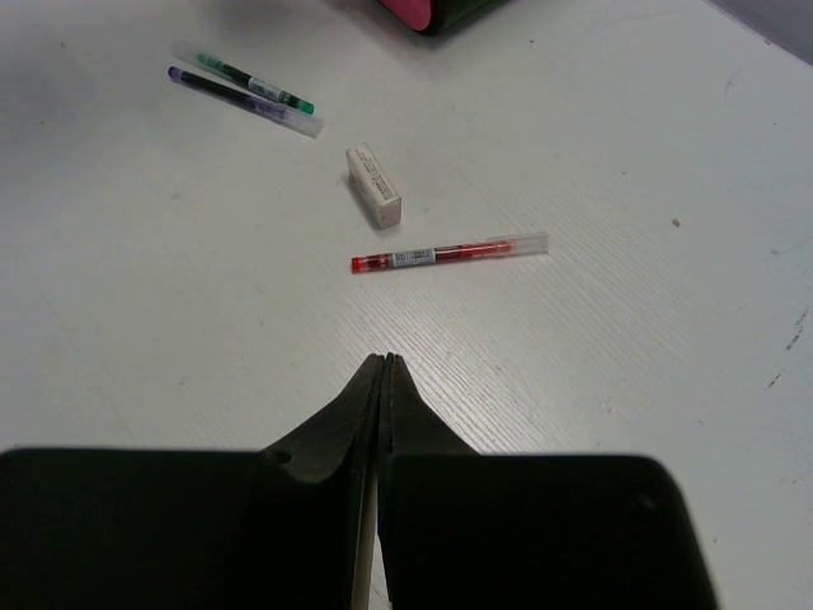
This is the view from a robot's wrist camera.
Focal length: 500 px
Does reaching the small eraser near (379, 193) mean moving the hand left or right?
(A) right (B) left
(B)
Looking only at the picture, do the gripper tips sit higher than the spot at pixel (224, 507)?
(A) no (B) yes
(B)
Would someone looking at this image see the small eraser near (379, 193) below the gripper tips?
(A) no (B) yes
(A)
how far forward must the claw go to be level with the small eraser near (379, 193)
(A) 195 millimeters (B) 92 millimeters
(A)
